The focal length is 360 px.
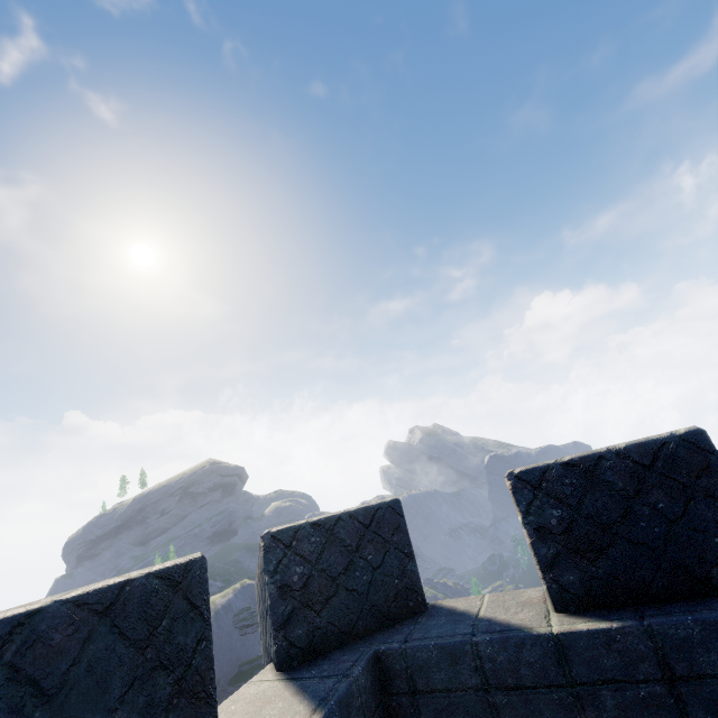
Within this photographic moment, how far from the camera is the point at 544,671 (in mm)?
2271

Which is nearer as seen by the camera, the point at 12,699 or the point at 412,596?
the point at 12,699

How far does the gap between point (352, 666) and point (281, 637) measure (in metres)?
0.62

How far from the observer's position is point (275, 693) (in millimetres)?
2398

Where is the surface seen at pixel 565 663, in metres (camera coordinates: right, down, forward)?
(1.29, 1.90, 2.24)

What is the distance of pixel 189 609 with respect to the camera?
1.81 m

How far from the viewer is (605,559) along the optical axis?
2.50 metres

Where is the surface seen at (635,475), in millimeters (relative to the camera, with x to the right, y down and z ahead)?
(1956, 821, 2539)

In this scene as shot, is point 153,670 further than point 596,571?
No

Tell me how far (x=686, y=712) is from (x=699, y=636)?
0.41 m

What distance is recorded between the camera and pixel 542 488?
9.01 ft

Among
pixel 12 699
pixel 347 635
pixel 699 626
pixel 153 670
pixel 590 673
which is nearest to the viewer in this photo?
pixel 12 699

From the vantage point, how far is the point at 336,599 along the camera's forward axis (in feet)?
9.89

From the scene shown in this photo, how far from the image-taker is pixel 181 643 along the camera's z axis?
1722 millimetres

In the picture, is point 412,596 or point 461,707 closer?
point 461,707

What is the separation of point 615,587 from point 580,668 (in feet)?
1.86

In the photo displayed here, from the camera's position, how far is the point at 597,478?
8.61ft

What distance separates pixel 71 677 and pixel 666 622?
9.84 feet

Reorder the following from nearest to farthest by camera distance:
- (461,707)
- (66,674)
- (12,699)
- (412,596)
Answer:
(12,699), (66,674), (461,707), (412,596)

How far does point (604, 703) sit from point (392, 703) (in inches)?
53.6

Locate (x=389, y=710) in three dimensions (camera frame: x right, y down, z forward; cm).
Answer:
(22, 251, 256)

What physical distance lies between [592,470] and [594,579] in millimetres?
731

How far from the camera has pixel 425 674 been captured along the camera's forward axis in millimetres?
2527
